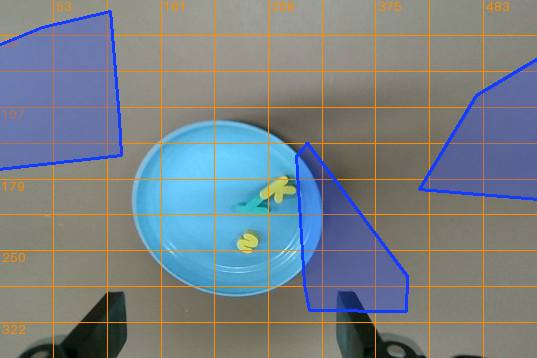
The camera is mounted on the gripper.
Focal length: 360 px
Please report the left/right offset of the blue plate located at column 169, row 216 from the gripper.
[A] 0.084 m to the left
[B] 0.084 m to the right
[A] 0.084 m to the left

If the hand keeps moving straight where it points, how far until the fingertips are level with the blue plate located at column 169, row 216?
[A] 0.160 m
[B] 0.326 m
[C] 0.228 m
[C] 0.228 m

